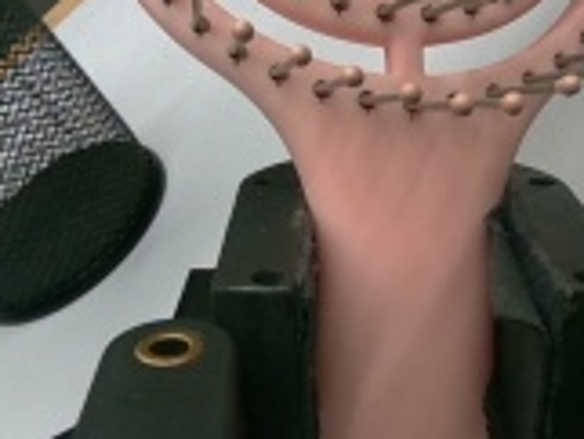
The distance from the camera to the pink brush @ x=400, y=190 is 9.8 centimetres.
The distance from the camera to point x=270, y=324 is 8.0 centimetres.
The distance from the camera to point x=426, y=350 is 9.3 centimetres.
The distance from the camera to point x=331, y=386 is 9.4 centimetres.
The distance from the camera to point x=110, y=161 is 26.1 centimetres.
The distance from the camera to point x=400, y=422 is 9.1 centimetres.
